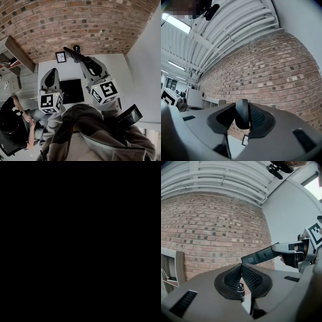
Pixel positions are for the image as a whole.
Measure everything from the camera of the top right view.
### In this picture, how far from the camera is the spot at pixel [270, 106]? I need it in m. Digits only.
0.387

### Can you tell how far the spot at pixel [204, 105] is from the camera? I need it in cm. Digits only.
97.6

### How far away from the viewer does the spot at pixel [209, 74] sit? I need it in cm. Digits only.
163.6

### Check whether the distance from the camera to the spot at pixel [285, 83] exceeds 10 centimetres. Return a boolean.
true

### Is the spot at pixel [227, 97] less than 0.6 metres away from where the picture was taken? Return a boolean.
false

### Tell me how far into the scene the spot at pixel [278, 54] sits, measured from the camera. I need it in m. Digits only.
0.482

